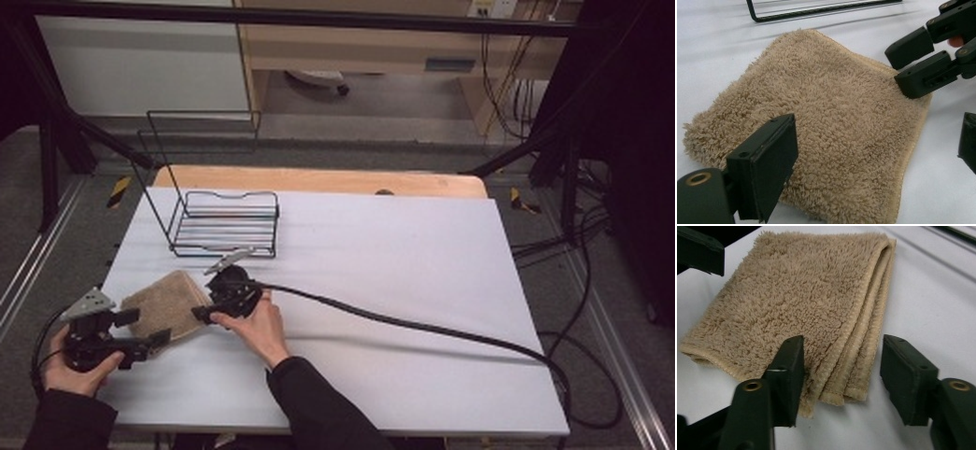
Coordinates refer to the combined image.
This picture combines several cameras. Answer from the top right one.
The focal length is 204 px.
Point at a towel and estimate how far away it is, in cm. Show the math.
Pixel: (818, 126)
Edges: (730, 84), (906, 166)
Apparent size = √((906 - 730)² + (166 - 84)²) = 194 px
True size ≈ 12.6 cm
Depth = focal length × true size / apparent size = 204 × 12.6 / 194 = 13.2 cm
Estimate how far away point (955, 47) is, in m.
0.20
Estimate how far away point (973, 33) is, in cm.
17.5
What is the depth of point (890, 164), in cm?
11.9
